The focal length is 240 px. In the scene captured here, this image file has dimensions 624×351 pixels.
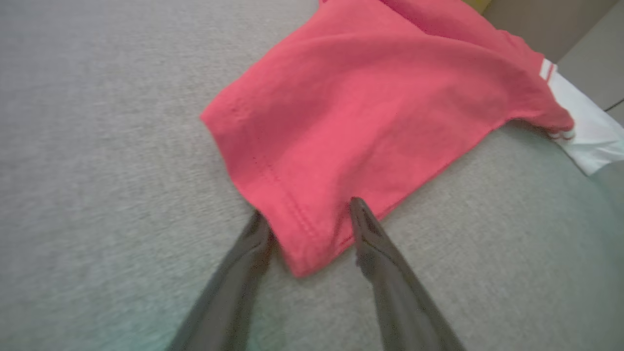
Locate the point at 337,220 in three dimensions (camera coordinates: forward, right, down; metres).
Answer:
(0.103, 0.011, 0.015)

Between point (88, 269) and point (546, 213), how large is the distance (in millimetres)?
245

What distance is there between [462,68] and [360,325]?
17.4 centimetres

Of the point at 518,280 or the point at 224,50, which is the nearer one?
the point at 518,280

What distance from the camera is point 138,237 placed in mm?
84

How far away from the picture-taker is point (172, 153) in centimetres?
10.3

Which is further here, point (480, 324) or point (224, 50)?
point (224, 50)

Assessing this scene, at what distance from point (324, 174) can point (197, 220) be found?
0.056 m

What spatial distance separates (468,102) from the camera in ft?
0.519

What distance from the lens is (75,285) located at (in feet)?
0.236

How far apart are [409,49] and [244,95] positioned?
109 mm

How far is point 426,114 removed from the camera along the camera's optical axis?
0.447 feet

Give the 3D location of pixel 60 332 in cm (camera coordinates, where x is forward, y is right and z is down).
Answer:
(6.6, -7.5, 4.4)

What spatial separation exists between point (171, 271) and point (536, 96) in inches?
10.18

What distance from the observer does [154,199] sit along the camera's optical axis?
0.091m

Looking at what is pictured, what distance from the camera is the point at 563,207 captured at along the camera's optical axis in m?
0.165

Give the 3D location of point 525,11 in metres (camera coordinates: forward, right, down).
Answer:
(0.581, 0.558, -0.456)

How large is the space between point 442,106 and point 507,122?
10.2 cm

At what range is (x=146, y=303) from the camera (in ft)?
0.246

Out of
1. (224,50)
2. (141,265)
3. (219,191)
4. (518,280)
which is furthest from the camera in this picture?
(224,50)

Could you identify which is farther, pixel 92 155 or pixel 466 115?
pixel 466 115

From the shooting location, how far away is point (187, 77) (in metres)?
0.130

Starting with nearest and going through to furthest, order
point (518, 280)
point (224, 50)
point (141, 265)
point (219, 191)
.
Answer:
point (141, 265) → point (219, 191) → point (518, 280) → point (224, 50)
